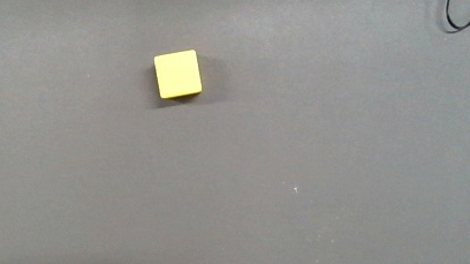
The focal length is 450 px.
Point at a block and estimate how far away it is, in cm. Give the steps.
Position in the image: (176, 69)
Opposite edges: (174, 54), (182, 96)
Size in pixels = √((182 − 174)² + (96 − 54)²) = 43 px
Actual size ≈ 4.9 cm
Depth = focal length × actual size ÷ size in pixels = 450 × 4.9 ÷ 43 = 51.3 cm
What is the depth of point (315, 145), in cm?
57.1
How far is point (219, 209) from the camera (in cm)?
59.0
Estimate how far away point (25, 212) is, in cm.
61.1
